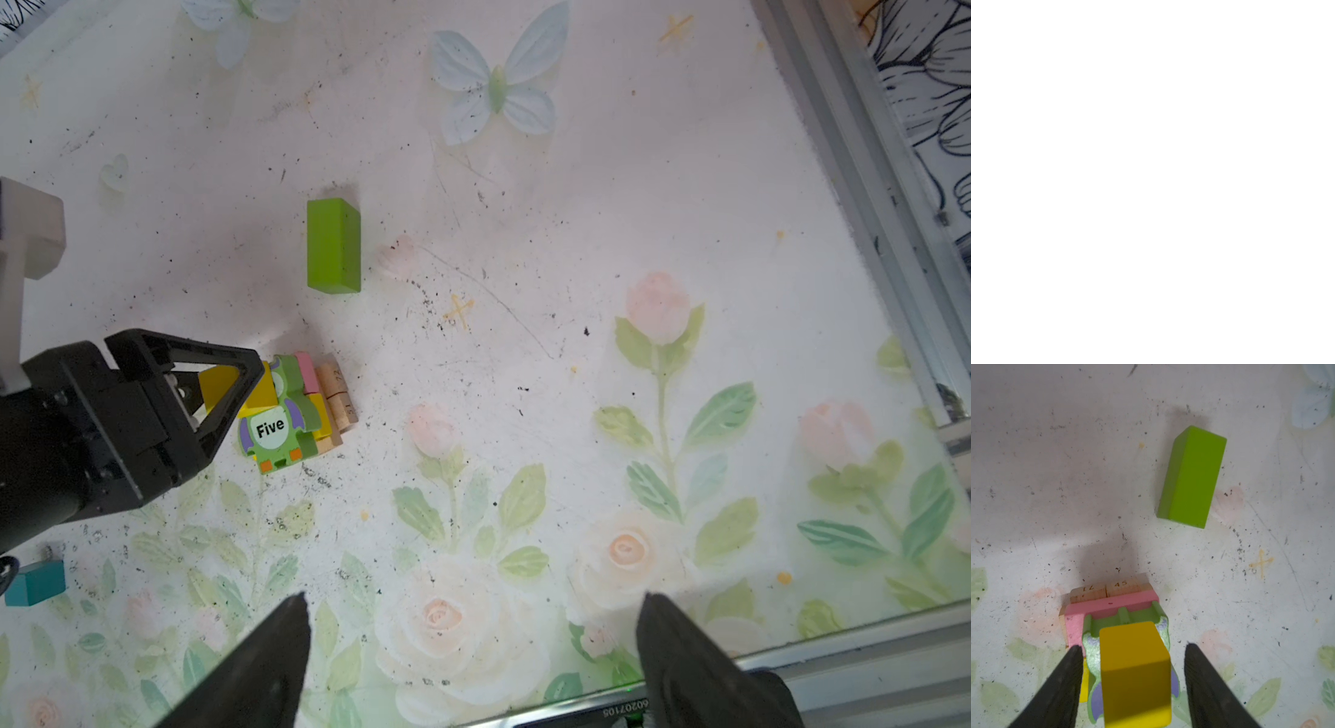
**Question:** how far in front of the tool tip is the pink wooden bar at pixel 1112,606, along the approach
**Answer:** 3.8 centimeters

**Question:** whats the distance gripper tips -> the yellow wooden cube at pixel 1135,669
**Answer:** 1.1 centimeters

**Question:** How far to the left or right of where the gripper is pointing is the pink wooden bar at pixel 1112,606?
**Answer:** 1.3 centimeters to the left

